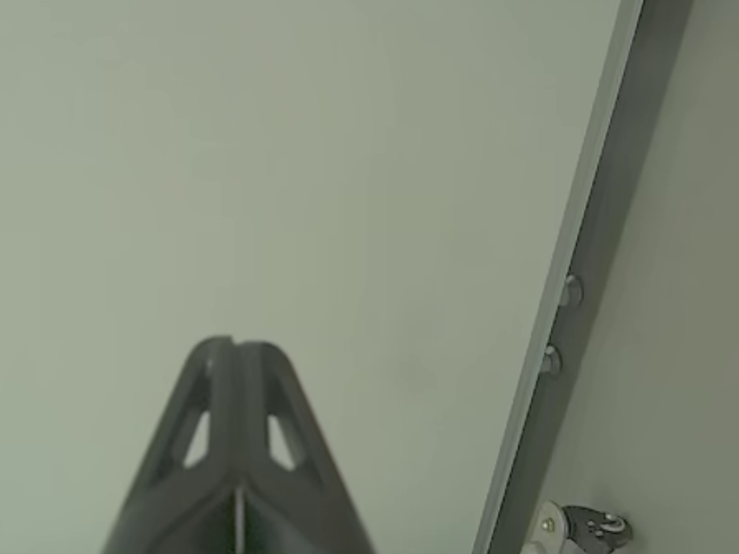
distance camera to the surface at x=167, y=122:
26.5 inches.
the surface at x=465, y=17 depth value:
27.5 inches.
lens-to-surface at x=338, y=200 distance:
29.5 inches.
